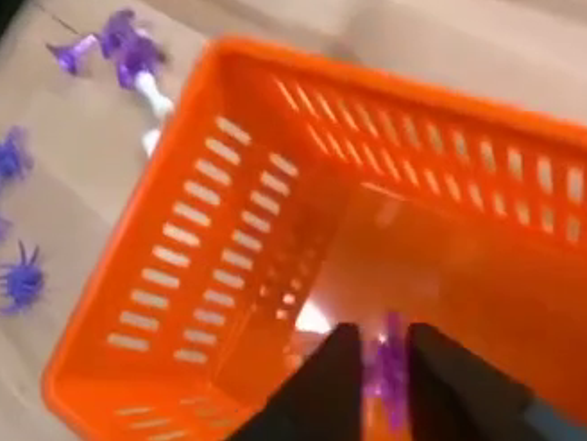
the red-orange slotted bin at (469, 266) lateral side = Right
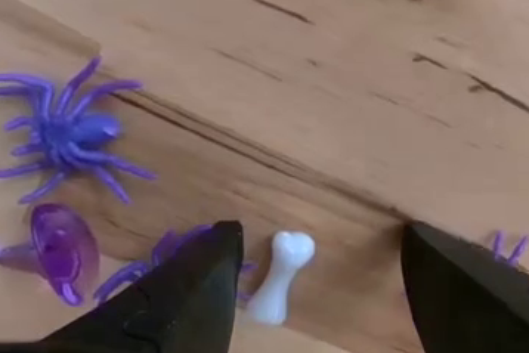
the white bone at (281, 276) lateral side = Left
